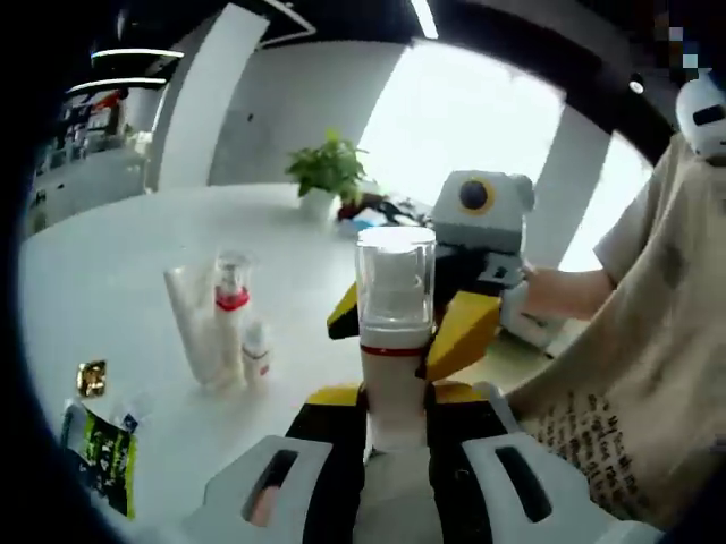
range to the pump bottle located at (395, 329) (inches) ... 3
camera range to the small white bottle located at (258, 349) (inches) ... 9
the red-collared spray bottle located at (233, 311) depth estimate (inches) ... 8
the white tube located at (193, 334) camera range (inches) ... 7
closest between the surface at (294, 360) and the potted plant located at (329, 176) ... surface at (294, 360)
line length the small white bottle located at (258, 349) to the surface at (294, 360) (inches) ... 5
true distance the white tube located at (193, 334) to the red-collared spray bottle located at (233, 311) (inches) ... 2
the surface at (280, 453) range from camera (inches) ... 2
